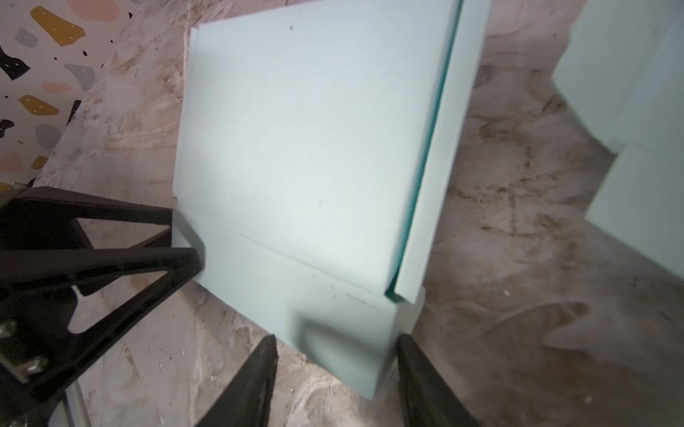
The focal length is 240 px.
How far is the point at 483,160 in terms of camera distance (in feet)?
0.403

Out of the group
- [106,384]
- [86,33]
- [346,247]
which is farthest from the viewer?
[86,33]

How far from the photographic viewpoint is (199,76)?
0.137m

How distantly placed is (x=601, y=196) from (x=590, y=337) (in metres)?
0.051

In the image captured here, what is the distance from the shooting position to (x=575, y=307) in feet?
0.315

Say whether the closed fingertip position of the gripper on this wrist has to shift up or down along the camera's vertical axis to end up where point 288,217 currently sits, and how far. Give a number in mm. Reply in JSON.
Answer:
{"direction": "up", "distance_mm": 48}

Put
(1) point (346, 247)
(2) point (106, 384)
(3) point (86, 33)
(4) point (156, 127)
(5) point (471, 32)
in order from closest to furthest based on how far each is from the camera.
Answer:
(5) point (471, 32), (1) point (346, 247), (2) point (106, 384), (4) point (156, 127), (3) point (86, 33)

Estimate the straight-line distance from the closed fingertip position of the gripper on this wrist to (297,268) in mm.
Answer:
32

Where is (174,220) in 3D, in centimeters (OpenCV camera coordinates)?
(-10.6, 0.6, 15.8)

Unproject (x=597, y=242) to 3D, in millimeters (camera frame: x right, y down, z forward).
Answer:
(107, 12, 98)

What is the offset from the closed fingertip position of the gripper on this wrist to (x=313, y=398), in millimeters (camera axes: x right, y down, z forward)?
(-11, 43, 33)

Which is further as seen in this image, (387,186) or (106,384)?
(106,384)

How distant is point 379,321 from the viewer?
0.084 metres

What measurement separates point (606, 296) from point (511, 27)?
134mm

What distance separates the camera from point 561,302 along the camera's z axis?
98 mm

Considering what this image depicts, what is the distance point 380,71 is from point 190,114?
120 mm

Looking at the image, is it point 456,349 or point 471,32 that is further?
point 456,349

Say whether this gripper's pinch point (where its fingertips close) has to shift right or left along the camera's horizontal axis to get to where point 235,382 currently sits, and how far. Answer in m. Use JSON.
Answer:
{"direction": "left", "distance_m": 0.028}

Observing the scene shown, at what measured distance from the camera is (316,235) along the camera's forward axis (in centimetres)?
9.6

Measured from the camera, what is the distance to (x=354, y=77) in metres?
0.086

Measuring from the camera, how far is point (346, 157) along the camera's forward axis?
8.8cm

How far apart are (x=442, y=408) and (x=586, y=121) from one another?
0.114m

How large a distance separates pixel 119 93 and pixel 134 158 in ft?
0.443

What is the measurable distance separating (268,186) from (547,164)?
0.129m

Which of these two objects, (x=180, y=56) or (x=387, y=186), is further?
(x=180, y=56)

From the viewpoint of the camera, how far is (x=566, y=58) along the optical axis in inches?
3.45

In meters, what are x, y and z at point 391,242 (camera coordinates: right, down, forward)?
(0.018, 0.010, 0.080)
